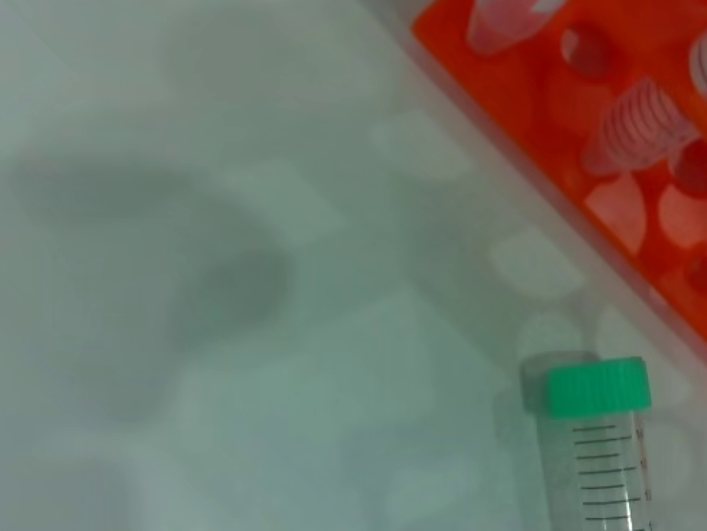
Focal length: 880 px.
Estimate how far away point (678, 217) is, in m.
0.204
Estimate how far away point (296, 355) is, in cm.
17.9
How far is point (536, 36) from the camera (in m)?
0.198
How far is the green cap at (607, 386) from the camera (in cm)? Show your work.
True span ≈ 2.1 cm
Edges: (547, 396), (647, 381)
Span in pixels = √((647 − 547)² + (396 − 381)²) = 101 px
Distance from the camera = focal length × true span ÷ span in pixels = 880 × 2.1 ÷ 101 = 18.3 cm
